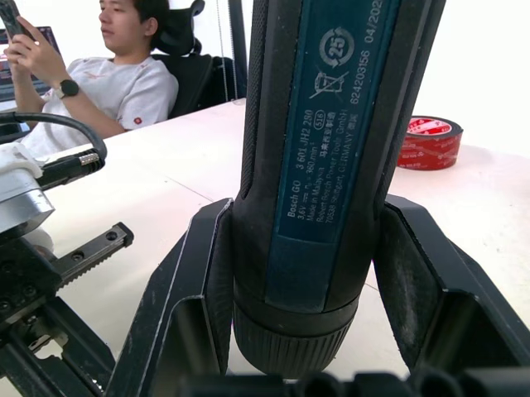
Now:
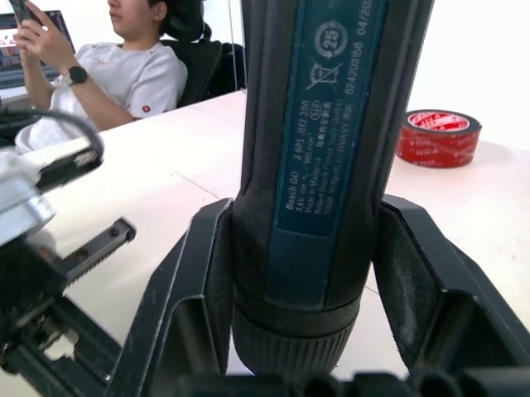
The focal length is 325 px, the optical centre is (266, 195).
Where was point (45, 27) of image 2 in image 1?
[36, 42]
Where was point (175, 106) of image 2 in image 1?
[166, 117]
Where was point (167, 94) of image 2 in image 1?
[159, 106]
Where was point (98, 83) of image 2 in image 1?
[89, 96]
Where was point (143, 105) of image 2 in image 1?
[135, 117]
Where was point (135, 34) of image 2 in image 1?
[126, 48]
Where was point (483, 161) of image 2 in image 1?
[465, 163]
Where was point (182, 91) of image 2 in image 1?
[173, 103]
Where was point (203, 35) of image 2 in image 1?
[193, 49]
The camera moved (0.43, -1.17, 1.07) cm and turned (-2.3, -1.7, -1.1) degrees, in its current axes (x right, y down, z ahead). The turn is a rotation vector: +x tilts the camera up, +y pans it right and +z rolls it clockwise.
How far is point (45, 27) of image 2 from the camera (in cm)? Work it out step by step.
Match in image 1: (36, 42)
Lens distortion: small
Without the rotation = (36, 42) rotated by (2.3, 1.7, 1.1) degrees = (49, 25)
Parallax in x = 49 − 45 = 4 px, too small to triangulate
Estimated depth ≈ 81.4 cm
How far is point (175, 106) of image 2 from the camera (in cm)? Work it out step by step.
Match in image 1: (166, 117)
Lens distortion: small
Without the rotation = (166, 117) rotated by (2.3, 1.7, 1.1) degrees = (177, 102)
Parallax in y = 102 − 106 = -4 px, too small to triangulate
Estimated depth ≈ 97.4 cm
